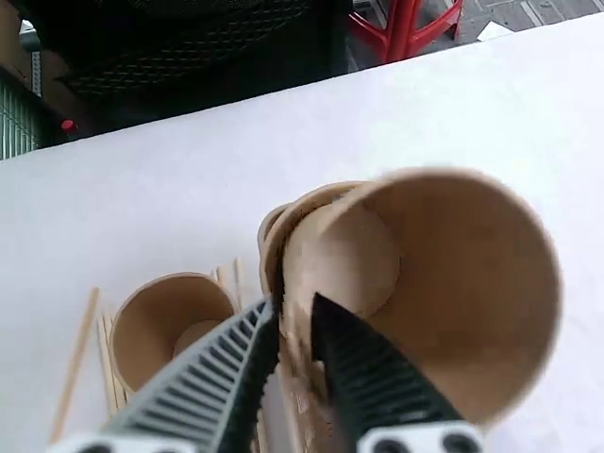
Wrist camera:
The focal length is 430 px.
1. Work out how far the surface at 60,397 is from the surface at 484,141. Roughly is fine. Tell me briefly.
About 40 centimeters apart.
2. Give me the range from the camera to the surface at 575,396. Roughly is fine. Answer in a sentence.
The camera is 31 centimeters from the surface at 575,396.
3. So how far away from us is the surface at 60,397 in this picture? Roughly is fine. Tell me briefly.
About 32 centimeters from the camera.
4. How far is the surface at 223,239 from the surface at 575,396? Roughly is fine. Tell me briefly.
Straight line: 29 centimeters.
5. How far away from the viewer does the surface at 223,239 sit? Roughly is fine. Tell me briefly.
35 centimeters from the camera.
6. Determine the distance from the surface at 95,244 to the surface at 454,145. Roughly is fine. Tell me briefly.
~31 centimeters
7. From the camera, how far is the surface at 158,191? Roughly is fine. Answer in a sentence.
The depth is 37 centimeters.
8. What is the distance between the camera and the surface at 95,244? Roughly is fine. Tell me briefly.
Approximately 35 centimeters.
